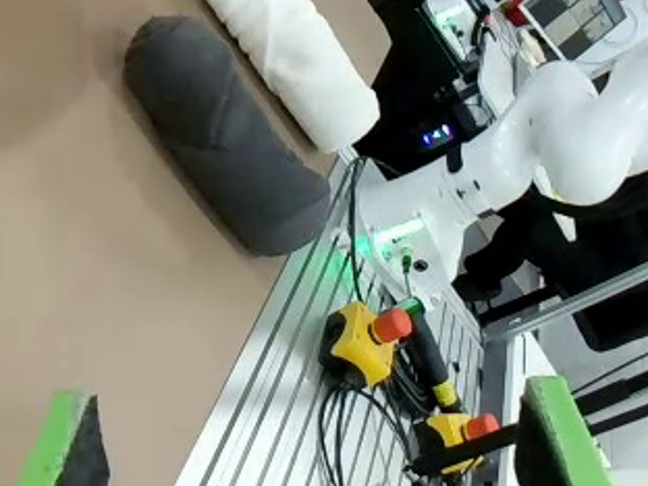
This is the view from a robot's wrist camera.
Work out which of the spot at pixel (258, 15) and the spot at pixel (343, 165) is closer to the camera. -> The spot at pixel (258, 15)
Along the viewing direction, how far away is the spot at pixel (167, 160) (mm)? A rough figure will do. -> 569 millimetres
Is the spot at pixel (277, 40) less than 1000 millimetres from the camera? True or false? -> True
